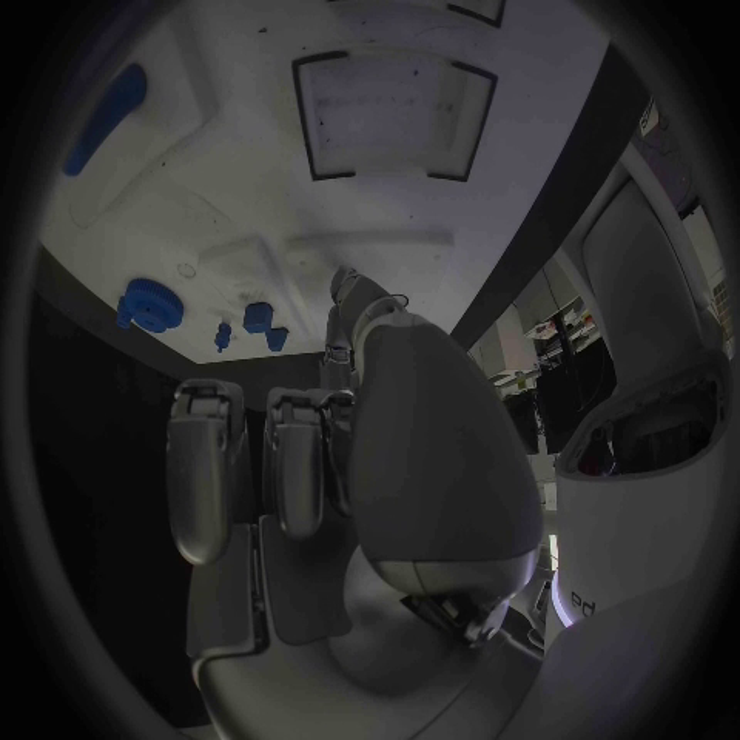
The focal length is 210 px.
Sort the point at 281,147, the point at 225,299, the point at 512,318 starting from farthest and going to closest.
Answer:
the point at 512,318 → the point at 225,299 → the point at 281,147

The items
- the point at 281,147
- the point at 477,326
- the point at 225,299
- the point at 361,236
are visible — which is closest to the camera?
the point at 281,147

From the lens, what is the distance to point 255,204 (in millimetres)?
92

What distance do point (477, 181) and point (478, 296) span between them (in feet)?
0.385

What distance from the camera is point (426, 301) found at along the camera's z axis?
0.175 metres

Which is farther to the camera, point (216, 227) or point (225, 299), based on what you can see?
point (225, 299)

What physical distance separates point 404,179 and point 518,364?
1702mm

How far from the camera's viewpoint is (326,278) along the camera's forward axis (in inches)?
5.60

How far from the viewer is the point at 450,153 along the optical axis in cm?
6.2

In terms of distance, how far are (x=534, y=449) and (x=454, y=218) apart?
1543 mm

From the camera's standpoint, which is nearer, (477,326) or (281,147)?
(281,147)

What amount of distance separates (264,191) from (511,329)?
1.761m

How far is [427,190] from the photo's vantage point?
94 millimetres

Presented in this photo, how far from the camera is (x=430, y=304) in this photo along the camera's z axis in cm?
17.9

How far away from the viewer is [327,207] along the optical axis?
102 mm

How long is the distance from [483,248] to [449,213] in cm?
4.4

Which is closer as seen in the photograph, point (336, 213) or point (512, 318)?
point (336, 213)

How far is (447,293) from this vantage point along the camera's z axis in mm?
177

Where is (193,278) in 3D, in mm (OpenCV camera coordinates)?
(-139, -59, 126)

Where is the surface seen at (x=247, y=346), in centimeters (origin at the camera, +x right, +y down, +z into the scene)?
(-14.9, -2.4, 23.6)

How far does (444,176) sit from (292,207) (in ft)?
0.265

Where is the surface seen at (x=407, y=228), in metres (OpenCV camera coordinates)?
(0.027, -0.071, 0.117)

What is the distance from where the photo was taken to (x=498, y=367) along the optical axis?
4.411 feet
